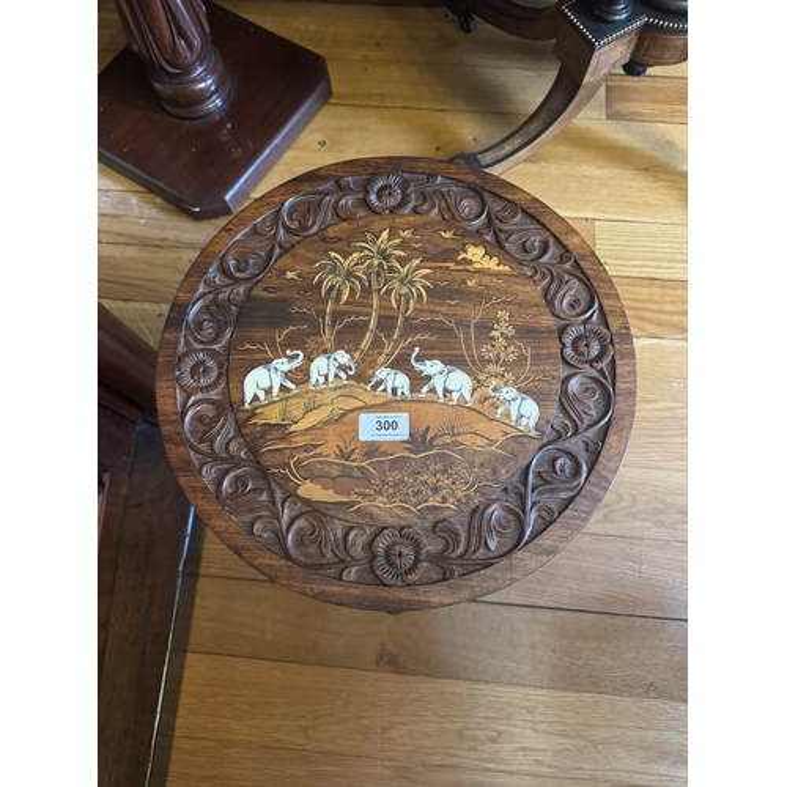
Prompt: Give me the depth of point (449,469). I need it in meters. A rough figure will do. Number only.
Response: 0.92

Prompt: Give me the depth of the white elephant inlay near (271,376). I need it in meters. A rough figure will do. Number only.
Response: 0.95

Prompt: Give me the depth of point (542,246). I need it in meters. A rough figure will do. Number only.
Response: 0.98

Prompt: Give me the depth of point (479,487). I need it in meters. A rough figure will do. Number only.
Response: 0.92

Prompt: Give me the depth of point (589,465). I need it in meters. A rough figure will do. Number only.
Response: 0.92

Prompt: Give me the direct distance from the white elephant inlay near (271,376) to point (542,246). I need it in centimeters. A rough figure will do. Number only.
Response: 28

